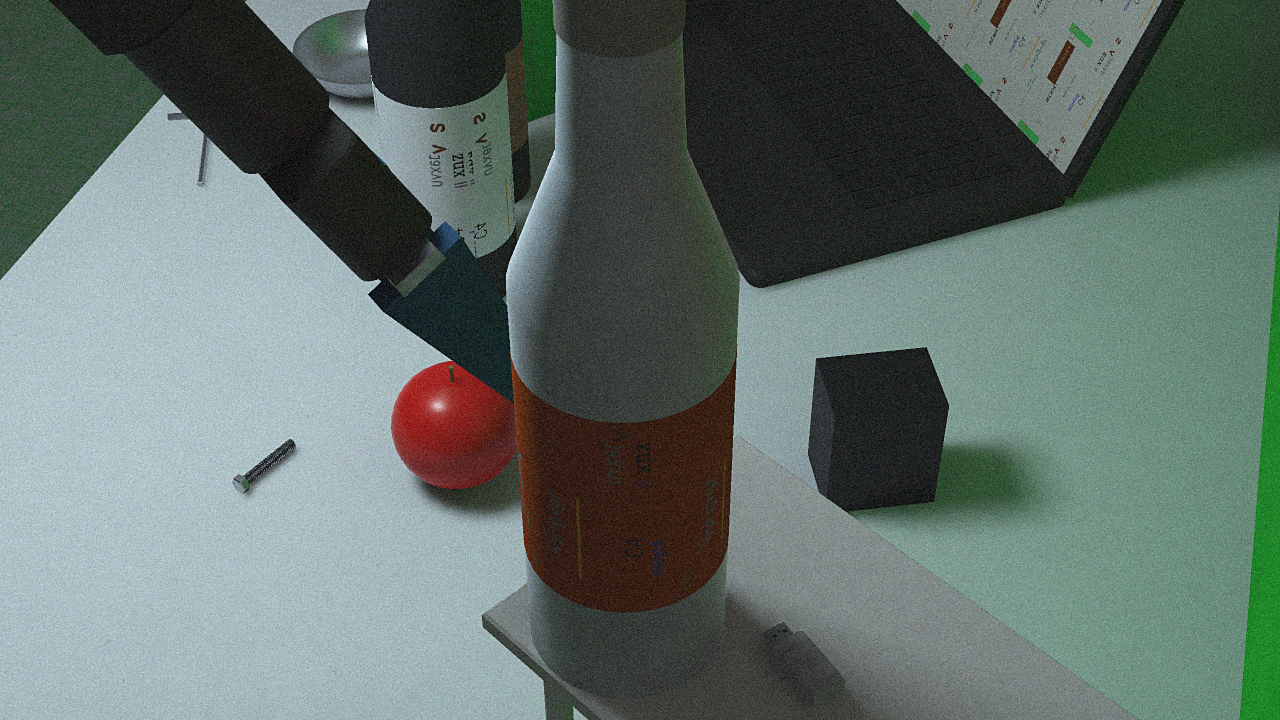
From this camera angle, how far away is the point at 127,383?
1.049 m

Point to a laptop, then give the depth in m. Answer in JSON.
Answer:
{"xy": [899, 117], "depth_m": 1.220}

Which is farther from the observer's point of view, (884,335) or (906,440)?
(884,335)

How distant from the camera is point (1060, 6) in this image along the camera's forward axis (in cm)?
116.8

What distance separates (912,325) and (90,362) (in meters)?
0.489

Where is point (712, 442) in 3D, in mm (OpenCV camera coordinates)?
(19, 22, 476)

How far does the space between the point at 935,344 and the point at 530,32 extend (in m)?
0.346

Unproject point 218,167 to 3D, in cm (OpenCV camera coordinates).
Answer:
(-28.2, -12.9, 120.3)

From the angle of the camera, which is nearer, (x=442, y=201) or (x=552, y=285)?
(x=552, y=285)

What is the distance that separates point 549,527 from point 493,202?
57.8cm

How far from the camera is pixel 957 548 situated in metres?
0.953

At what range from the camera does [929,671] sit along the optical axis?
1.772 ft

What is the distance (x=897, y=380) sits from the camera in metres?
0.940

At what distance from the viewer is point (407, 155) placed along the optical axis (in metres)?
1.019

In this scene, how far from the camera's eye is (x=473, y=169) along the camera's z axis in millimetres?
1026

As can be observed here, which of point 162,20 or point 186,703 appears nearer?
point 162,20

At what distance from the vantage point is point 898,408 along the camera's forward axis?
0.925 metres

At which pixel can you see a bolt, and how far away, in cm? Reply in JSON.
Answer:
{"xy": [262, 467], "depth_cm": 99.0}

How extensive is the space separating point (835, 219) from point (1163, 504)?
0.284 metres
